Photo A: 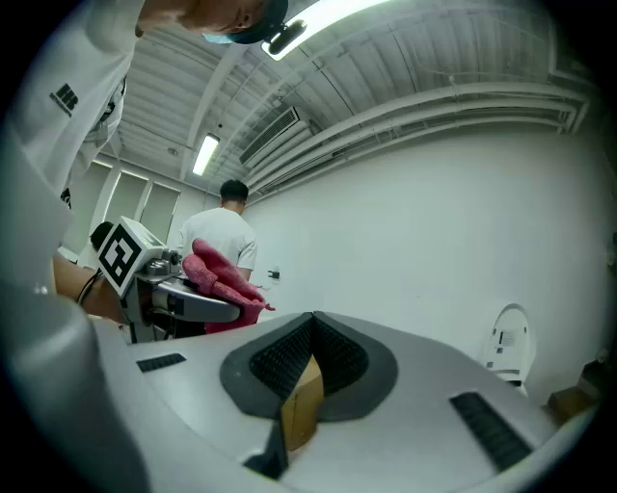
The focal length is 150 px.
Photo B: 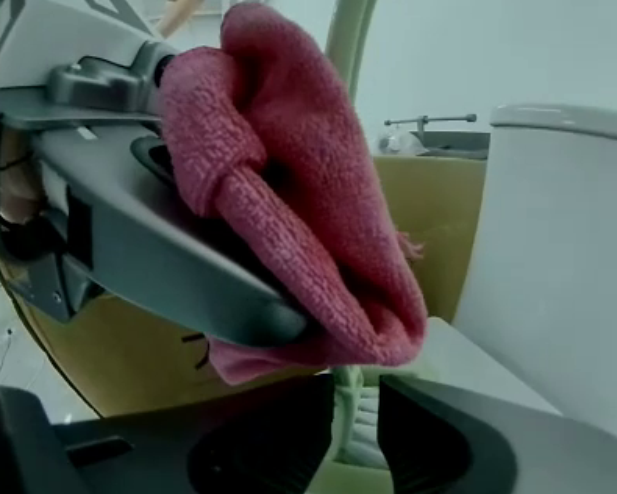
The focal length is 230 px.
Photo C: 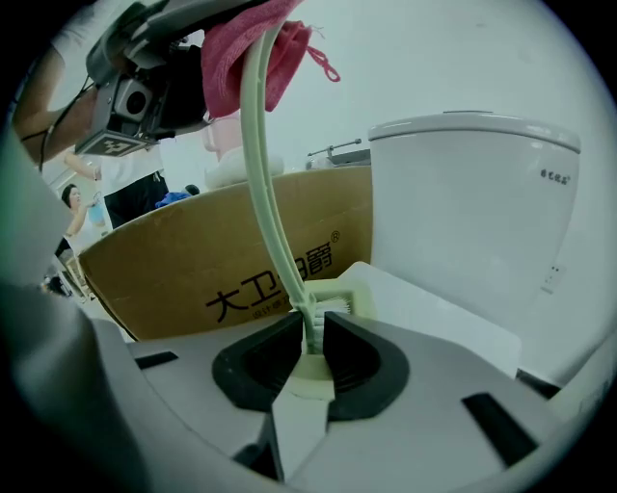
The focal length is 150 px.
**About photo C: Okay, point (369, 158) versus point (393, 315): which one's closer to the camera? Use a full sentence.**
Between point (369, 158) and point (393, 315), the one closer to the camera is point (393, 315).

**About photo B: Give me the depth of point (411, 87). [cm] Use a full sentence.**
Point (411, 87) appears at a camera distance of 59 centimeters.

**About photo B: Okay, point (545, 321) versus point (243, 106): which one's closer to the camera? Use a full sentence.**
Comparing point (545, 321) with point (243, 106), the nearer to the camera is point (243, 106).

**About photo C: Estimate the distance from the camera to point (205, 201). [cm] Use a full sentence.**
The image puts point (205, 201) at a depth of 22 centimeters.

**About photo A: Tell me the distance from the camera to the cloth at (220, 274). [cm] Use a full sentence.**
Measured from the camera, the cloth at (220, 274) is 15 centimeters away.

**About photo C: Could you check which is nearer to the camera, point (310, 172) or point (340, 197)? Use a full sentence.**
Out of point (310, 172) and point (340, 197), closest to the camera is point (310, 172).

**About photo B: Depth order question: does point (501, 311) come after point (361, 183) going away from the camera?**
yep

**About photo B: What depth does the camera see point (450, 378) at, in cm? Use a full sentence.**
Point (450, 378) has a depth from the camera of 21 centimeters.

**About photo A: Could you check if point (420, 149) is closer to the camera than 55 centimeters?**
nope

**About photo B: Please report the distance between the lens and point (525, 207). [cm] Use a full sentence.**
The distance between the camera and point (525, 207) comes out to 19 centimeters.

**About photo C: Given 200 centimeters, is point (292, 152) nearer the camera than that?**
yep

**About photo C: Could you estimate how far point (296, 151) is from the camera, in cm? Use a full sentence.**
Point (296, 151) appears at a camera distance of 84 centimeters.

